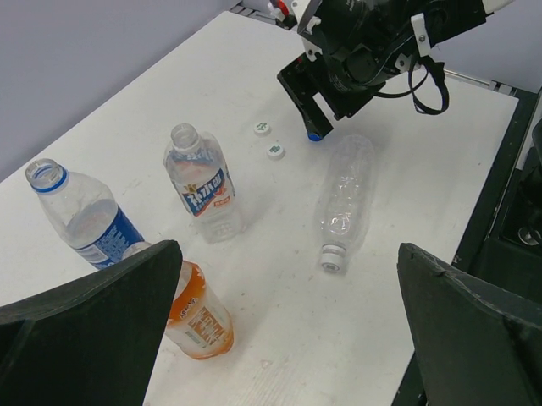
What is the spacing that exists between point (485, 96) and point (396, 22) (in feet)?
1.456

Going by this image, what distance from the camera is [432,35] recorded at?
0.316 meters

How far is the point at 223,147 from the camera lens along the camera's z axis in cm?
65.0

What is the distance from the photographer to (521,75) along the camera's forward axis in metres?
0.685

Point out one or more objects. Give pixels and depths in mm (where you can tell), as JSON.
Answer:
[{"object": "white cap", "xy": [332, 256], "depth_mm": 480}, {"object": "blue cap", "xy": [314, 135]}, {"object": "blue-white label", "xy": [201, 182], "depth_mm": 423}, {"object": "plain bottle", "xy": [345, 194], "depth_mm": 562}]

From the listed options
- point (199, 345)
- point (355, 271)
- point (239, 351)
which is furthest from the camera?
point (355, 271)

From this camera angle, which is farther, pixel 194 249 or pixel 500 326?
pixel 194 249

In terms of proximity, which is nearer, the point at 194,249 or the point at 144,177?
the point at 194,249

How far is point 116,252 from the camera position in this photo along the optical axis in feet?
1.400

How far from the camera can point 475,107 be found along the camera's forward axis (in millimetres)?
646

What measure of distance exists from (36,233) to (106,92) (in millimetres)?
321

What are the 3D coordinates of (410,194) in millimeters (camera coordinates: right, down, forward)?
(216, -12, 551)

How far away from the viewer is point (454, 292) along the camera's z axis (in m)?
0.091

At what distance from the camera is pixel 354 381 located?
41.4cm

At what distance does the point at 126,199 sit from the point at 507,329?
0.606m

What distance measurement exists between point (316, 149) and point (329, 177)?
6.6 cm

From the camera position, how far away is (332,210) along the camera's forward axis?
54.9 cm

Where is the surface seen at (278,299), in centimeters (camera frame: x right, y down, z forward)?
(1.0, 12.8, 48.1)
